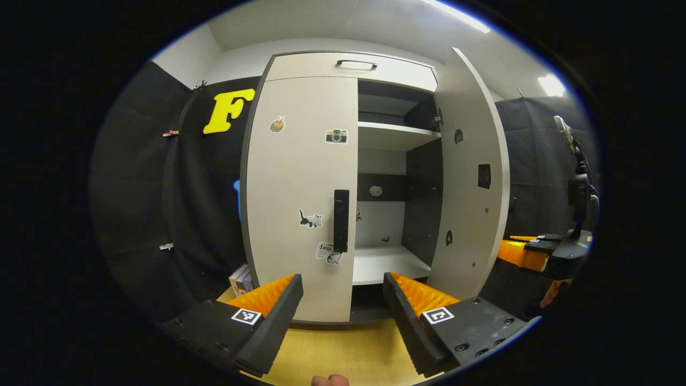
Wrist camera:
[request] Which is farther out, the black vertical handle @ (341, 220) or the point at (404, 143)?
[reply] the point at (404, 143)
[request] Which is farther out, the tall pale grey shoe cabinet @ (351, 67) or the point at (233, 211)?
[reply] the point at (233, 211)
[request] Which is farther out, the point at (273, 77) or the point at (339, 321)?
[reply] the point at (339, 321)
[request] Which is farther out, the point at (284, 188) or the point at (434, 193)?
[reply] the point at (434, 193)
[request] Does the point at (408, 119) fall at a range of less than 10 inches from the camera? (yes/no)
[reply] no
